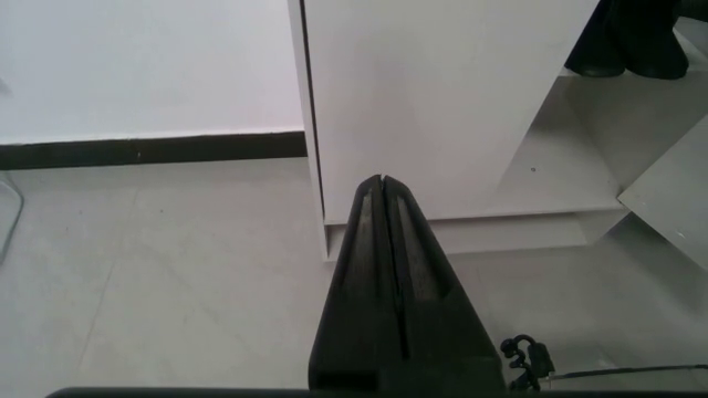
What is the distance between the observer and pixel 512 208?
1.943ft

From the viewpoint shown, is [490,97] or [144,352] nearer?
[490,97]

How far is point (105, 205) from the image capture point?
754mm

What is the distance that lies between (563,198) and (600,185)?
76 mm

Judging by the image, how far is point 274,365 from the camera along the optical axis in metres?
0.591

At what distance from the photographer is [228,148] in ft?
2.619

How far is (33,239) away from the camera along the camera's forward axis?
710mm

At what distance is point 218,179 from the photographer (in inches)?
31.32

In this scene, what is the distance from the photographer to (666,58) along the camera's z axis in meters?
0.442

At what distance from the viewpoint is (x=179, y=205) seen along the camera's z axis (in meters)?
0.758

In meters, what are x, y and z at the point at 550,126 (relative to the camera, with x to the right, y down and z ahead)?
(0.381, -0.150, 0.688)

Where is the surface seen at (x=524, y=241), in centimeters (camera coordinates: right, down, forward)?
(34.0, 7.2, 70.6)

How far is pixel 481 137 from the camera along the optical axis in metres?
0.444

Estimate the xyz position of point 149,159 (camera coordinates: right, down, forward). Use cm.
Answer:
(-44.6, -10.0, 79.9)

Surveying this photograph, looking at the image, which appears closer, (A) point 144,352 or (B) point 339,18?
(B) point 339,18

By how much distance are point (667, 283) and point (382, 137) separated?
0.669 meters

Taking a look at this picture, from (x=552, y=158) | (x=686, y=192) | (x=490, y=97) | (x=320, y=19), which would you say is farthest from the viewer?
(x=552, y=158)

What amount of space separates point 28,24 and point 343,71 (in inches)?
22.62

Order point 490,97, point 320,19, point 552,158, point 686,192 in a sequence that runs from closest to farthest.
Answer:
point 320,19
point 490,97
point 686,192
point 552,158

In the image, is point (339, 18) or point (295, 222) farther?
point (295, 222)

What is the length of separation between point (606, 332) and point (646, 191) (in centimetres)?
26.0

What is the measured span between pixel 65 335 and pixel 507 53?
2.573 ft

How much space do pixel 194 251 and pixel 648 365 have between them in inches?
32.88
